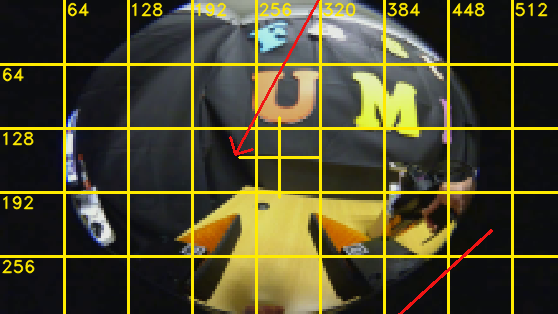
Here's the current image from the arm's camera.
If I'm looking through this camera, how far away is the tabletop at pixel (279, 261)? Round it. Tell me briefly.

About 21 cm.

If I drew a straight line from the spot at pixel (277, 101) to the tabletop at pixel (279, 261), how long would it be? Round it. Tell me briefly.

The distance is about 62 cm.

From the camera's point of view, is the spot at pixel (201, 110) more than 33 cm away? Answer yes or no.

yes

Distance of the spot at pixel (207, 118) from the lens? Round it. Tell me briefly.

56 cm or so.

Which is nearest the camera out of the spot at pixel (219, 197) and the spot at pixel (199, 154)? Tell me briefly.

the spot at pixel (199, 154)

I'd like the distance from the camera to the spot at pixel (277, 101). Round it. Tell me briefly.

Depth: 55 cm.

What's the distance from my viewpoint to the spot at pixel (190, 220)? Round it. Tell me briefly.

Close to 53 cm.

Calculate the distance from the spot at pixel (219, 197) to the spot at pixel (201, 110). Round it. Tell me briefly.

Just about 52 cm.

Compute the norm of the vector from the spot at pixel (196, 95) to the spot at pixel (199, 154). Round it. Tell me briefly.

32 cm

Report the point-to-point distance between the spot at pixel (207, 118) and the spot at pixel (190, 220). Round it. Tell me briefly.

Just about 58 cm.

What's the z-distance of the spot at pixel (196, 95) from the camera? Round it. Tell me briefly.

About 50 cm.

